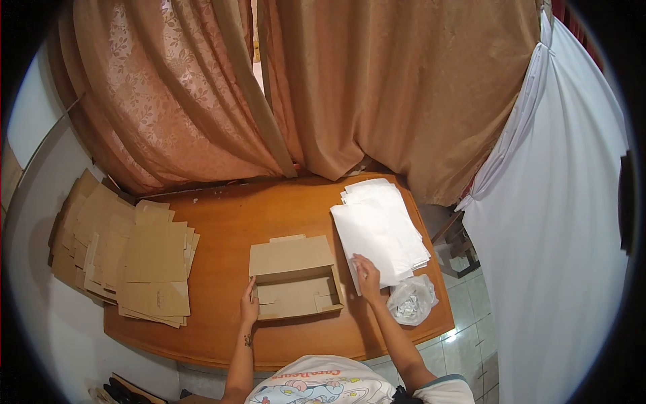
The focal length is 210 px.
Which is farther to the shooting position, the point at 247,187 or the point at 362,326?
the point at 247,187

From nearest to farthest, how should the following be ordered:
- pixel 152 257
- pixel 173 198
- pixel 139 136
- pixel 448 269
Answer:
pixel 139 136 < pixel 152 257 < pixel 173 198 < pixel 448 269

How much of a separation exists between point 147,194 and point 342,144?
1.052 meters

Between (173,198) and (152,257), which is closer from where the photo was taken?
(152,257)

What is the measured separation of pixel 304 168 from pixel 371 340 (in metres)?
0.786

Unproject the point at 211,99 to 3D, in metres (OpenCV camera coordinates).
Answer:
(-0.320, -0.311, 0.510)

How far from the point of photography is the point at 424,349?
1.057 meters

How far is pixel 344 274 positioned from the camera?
2.269 ft

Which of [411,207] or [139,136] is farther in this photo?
[411,207]

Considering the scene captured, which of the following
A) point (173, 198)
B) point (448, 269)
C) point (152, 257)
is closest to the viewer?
point (152, 257)

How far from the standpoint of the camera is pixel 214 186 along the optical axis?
957 millimetres

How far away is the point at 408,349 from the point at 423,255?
16.92 inches

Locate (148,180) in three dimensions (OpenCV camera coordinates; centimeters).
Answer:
(-87.4, -11.8, 81.0)

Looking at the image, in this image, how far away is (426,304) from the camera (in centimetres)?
56.2

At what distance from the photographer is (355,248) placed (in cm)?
70.3

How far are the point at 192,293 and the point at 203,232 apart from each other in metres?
0.261

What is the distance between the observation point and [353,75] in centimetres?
52.9

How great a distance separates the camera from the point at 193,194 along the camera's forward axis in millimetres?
882

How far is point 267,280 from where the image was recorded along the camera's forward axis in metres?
0.618

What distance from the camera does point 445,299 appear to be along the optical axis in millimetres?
626

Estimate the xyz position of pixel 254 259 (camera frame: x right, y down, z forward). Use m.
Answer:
(-0.206, 0.186, 0.647)

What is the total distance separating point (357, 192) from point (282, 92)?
1.662ft

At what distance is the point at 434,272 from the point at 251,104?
88.6 cm
